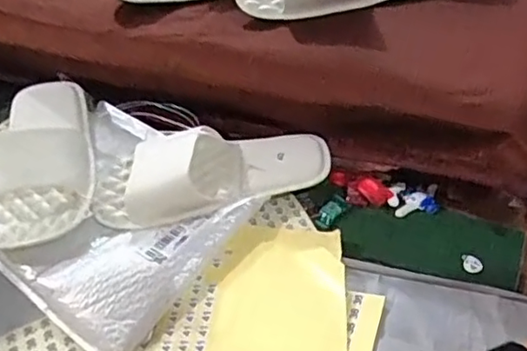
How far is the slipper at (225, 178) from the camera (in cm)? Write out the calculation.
Edges: (92, 204), (326, 144)
Physical size across the line of sight ≈ 24.4 cm
Size in pixels = √((326 - 92)² + (204 - 144)²) = 242 px
Focal length ≈ 600 px
Depth = focal length · physical size / size in pixels = 600 · 24.4 / 242 = 60.5 cm
